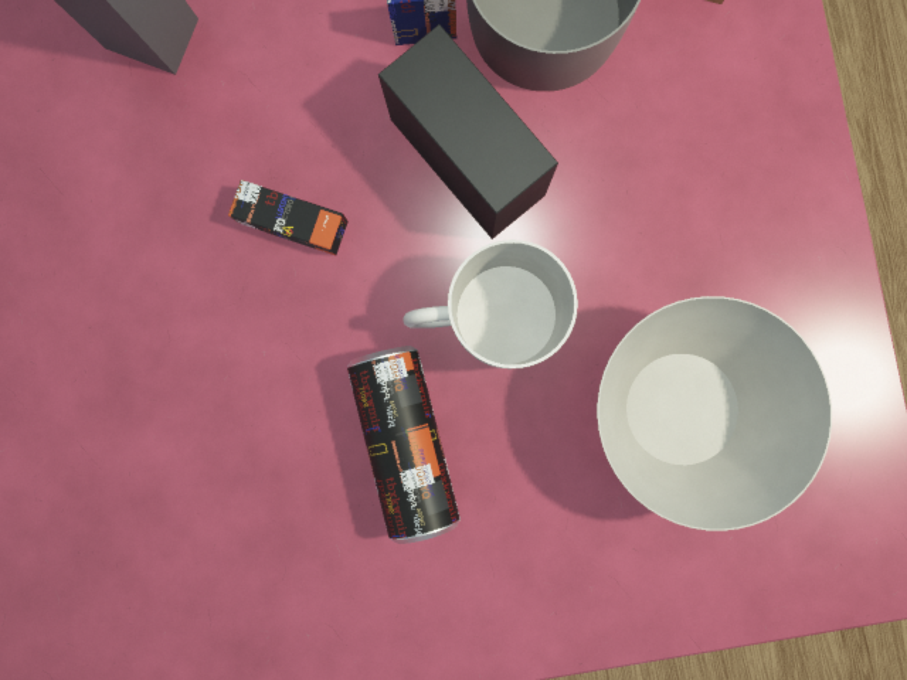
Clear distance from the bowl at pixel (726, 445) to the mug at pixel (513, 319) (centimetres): 3.1 cm
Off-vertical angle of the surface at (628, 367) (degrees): 27 degrees
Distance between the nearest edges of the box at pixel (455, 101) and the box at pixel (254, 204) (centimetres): 7.6 cm
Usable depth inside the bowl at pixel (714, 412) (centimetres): 7.4 cm
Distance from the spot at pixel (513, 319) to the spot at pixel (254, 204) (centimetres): 21.1 cm
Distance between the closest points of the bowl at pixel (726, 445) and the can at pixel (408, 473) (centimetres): 11.4 cm
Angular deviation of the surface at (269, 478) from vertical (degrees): 90 degrees
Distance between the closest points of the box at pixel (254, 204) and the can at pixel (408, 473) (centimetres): 8.3 cm
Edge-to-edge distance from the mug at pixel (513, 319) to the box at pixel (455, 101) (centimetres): 1.7 cm
